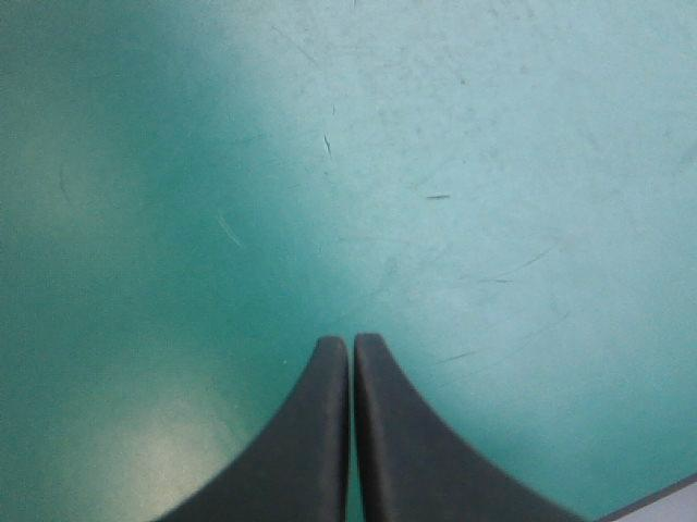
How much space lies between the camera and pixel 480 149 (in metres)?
0.23

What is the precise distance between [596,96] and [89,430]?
258 millimetres

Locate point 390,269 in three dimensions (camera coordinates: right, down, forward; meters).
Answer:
(0.020, 0.015, 0.232)

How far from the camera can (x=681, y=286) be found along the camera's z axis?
0.711 ft

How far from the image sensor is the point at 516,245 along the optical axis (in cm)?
22.7

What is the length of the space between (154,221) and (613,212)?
196mm

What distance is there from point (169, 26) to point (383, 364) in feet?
0.70

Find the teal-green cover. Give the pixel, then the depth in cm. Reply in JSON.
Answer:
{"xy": [490, 163], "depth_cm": 23.1}

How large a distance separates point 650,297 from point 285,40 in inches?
7.48

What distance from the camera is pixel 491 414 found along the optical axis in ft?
0.71

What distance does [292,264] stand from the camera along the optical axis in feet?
0.78

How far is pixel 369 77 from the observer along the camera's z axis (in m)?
0.24

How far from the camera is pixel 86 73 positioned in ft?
0.83

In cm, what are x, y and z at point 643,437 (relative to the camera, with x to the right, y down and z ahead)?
(11.6, 7.9, 21.1)

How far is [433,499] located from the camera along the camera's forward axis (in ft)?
0.20
